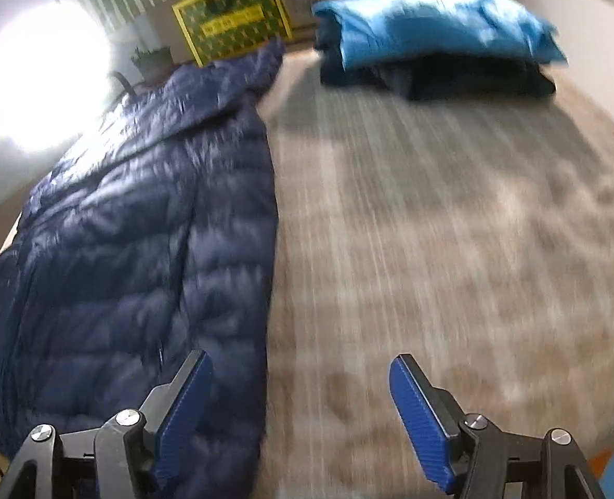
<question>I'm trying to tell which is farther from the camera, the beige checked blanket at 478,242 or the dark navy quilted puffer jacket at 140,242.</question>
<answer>the dark navy quilted puffer jacket</answer>
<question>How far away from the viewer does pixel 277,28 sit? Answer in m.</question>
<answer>0.860 m</answer>
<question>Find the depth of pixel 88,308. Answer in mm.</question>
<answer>232 mm</answer>
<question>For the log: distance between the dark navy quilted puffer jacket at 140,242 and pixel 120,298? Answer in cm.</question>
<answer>5.8 cm</answer>
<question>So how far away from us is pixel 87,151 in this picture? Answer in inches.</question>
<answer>19.0 in</answer>
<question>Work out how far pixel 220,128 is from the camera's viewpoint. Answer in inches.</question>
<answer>13.4 in</answer>
